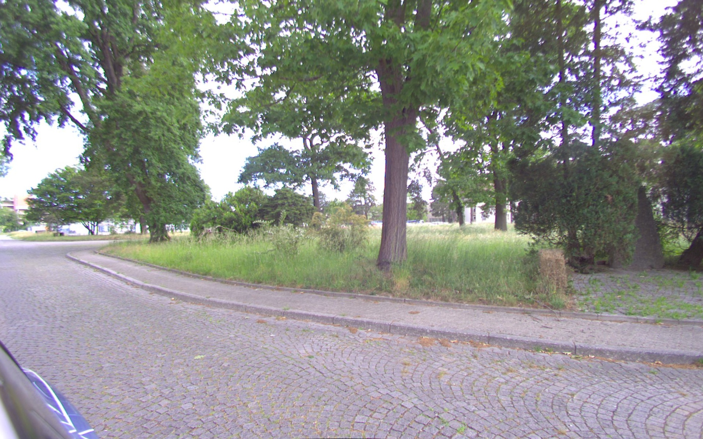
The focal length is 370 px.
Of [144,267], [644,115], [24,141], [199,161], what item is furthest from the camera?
[199,161]

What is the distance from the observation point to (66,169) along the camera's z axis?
57275 millimetres

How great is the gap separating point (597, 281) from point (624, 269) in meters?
3.12

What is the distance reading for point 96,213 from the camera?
5713 cm

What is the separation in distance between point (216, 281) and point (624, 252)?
10448 mm

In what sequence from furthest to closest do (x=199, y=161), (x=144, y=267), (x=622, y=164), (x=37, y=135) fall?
(x=199, y=161) > (x=37, y=135) > (x=144, y=267) > (x=622, y=164)

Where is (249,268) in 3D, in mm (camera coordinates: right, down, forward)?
(-2675, 1365, 10169)

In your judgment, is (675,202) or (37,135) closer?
(675,202)

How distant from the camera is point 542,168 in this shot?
10.1m

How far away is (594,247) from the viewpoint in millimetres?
8963

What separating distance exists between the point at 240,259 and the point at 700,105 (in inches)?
522

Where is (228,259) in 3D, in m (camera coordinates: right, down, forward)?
(-3.46, 1.20, 10.78)

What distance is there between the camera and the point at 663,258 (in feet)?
33.3

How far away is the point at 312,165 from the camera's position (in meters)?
25.7

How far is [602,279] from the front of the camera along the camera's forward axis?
8.21 metres

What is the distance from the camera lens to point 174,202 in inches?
996

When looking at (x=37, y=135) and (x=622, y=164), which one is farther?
(x=37, y=135)

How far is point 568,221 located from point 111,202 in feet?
180

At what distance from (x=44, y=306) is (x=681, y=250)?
687 inches

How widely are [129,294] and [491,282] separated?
811 cm

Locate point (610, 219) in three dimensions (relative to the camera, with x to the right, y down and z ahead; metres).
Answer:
(6.39, 0.02, 8.81)

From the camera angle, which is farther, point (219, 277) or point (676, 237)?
point (676, 237)

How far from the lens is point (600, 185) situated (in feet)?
29.1
